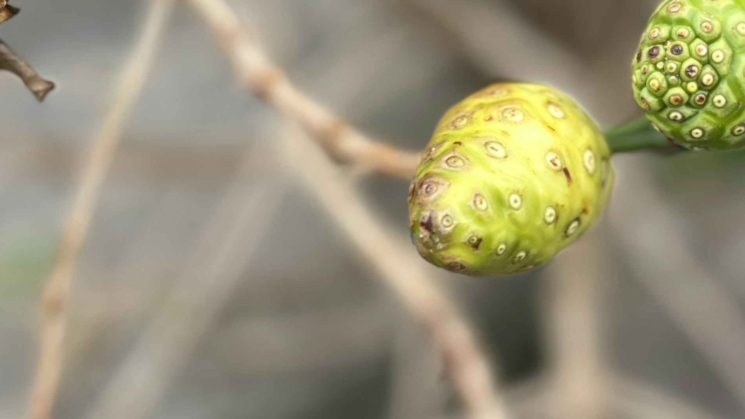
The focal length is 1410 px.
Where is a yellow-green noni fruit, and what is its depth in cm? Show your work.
Position in the image: (508, 181)
Opposite edges: (418, 250), (589, 117)
Span in pixels = sqrt((589 - 418)^2 + (250 - 117)^2) = 217 px
True span ≈ 4.8 cm
Distance from the camera = focal length * true span / span in pixels = 1410 * 4.8 / 217 = 31.2 cm
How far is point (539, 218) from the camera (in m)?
0.311
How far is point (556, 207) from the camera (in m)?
0.315
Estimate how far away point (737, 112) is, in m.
0.306
